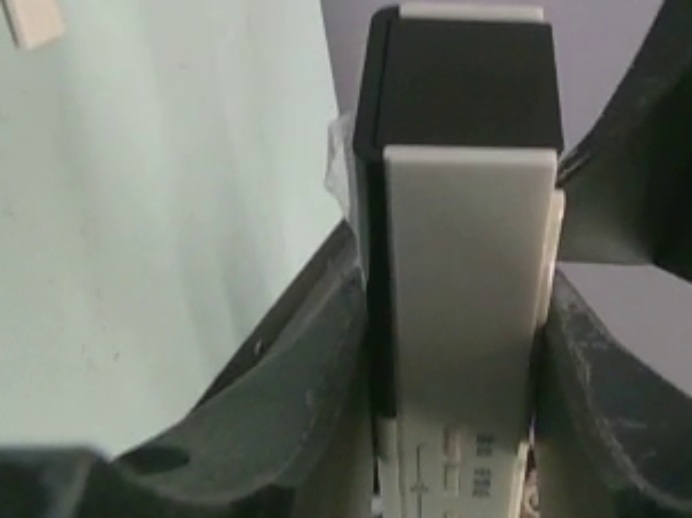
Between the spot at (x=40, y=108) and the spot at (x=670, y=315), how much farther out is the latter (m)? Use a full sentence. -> How much farther the spot at (x=670, y=315) is than the spot at (x=40, y=108) from the camera: 0.457 m.
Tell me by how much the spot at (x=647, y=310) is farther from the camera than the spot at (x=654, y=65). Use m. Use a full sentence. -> The spot at (x=647, y=310) is farther from the camera than the spot at (x=654, y=65) by 0.583 m.
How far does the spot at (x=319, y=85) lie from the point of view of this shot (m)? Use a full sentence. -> In this image, the depth of the spot at (x=319, y=85) is roughly 0.701 m.
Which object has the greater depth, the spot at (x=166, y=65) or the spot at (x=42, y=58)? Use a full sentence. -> Of the spot at (x=166, y=65) and the spot at (x=42, y=58), the more distant from the viewpoint is the spot at (x=166, y=65).
